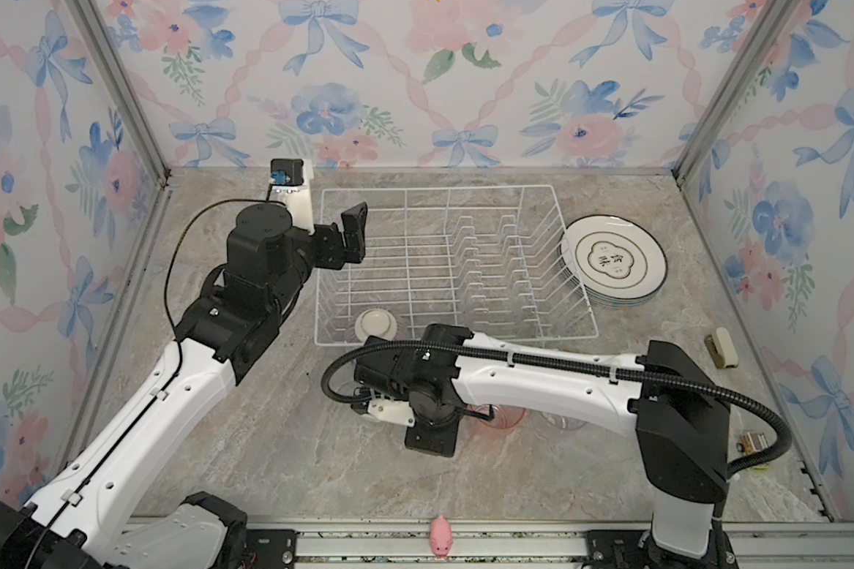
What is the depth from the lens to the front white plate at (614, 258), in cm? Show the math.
Actual span ≈ 19.4 cm
Edge pixels: (563, 258), (664, 258)
Span in the image = 664 − 563 = 101 px
Focal length ≈ 550 px
Distance = focal length × actual span / span in the image = 550 × 19.4 / 101 = 105.6 cm
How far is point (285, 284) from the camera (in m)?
0.60
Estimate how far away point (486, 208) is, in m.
1.17
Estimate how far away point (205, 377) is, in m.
0.50
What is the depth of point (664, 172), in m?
1.26
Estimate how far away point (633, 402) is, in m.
0.47
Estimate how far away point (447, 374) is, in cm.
56.0
